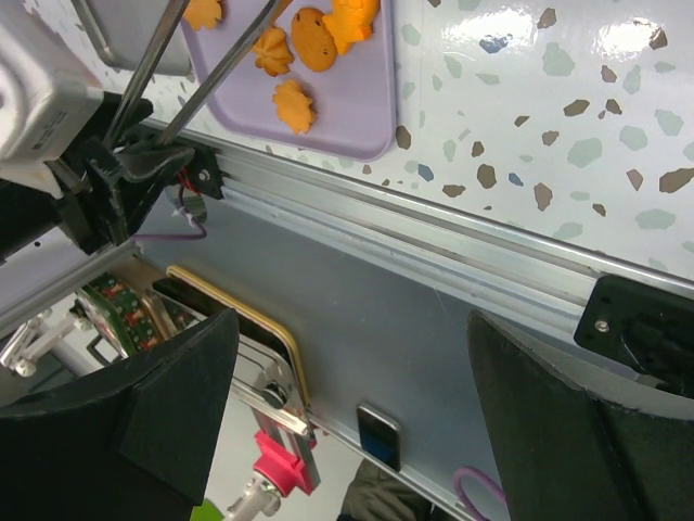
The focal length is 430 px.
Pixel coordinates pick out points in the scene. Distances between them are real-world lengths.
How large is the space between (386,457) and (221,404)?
634mm

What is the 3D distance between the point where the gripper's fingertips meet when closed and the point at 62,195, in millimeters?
159

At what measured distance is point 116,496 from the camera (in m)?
0.074

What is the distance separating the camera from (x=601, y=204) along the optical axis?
0.270 metres

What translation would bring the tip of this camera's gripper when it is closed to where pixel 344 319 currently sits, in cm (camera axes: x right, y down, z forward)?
(-1.3, 4.7, 38.3)

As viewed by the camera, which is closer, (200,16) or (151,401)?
(151,401)

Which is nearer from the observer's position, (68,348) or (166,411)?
(166,411)

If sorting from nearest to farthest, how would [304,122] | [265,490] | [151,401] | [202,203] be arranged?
[151,401] → [304,122] → [202,203] → [265,490]

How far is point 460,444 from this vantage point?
1.794 ft

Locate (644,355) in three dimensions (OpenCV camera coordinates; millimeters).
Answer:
(207, 63, 302)

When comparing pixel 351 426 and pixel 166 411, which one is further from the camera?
pixel 351 426

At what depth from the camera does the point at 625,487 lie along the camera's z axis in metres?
0.064

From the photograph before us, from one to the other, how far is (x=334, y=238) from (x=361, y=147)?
12.1cm

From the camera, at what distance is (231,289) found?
0.691 m

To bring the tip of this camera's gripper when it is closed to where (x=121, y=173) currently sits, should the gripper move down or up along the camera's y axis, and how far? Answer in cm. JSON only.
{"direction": "up", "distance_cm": 6.4}

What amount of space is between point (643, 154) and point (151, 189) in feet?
0.995

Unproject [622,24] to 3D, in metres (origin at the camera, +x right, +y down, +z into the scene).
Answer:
(0.134, -0.122, 0.212)

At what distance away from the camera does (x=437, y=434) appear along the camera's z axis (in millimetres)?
565

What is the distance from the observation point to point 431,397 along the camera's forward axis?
52.0 centimetres

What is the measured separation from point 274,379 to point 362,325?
278 mm

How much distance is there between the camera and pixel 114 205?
232 mm

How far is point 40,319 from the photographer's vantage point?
1451mm

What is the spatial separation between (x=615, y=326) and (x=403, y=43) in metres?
0.247

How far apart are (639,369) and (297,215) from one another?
338 mm

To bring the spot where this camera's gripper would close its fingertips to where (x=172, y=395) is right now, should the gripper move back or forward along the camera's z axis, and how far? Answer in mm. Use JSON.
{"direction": "back", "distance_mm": 53}

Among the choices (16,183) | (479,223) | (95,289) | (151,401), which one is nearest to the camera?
(151,401)

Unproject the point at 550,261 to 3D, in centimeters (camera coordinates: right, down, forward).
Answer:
(14.4, -0.5, 31.4)
